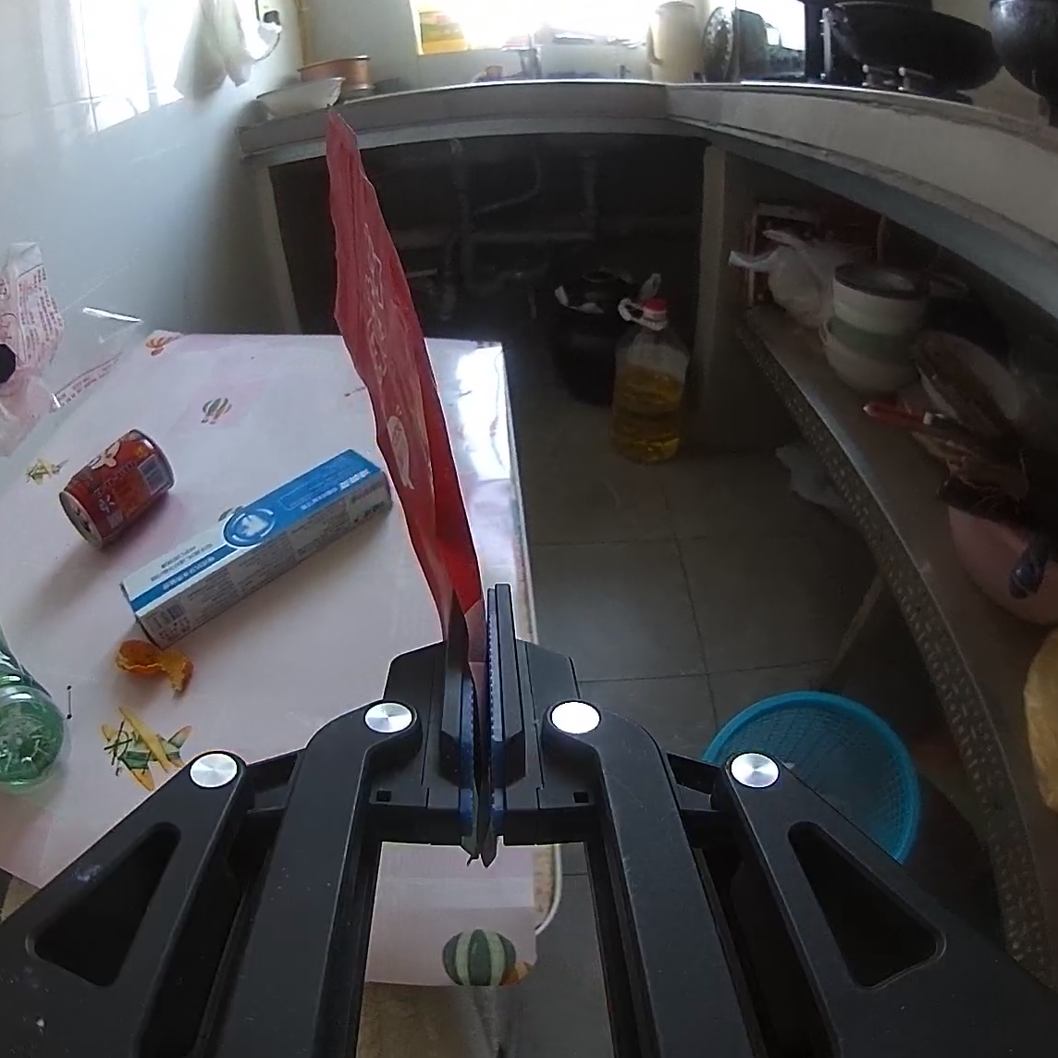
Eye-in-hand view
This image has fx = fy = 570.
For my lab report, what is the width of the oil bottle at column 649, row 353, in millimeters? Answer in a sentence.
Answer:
For the oil bottle at column 649, row 353, the width is 144 millimeters.
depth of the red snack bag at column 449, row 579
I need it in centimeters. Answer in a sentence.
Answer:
Seen from the camera, the red snack bag at column 449, row 579 lies at a depth of 10.3 centimeters.
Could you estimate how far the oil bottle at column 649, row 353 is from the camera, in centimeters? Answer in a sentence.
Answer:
The oil bottle at column 649, row 353 appears at a camera distance of 111.3 centimeters.
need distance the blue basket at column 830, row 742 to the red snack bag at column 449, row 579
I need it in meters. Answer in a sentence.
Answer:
The 3D distance between the blue basket at column 830, row 742 and the red snack bag at column 449, row 579 comes to 0.670 meters.
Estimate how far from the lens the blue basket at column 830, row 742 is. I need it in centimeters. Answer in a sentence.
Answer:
Relative to the camera, the blue basket at column 830, row 742 sits at a depth of 53.2 centimeters.
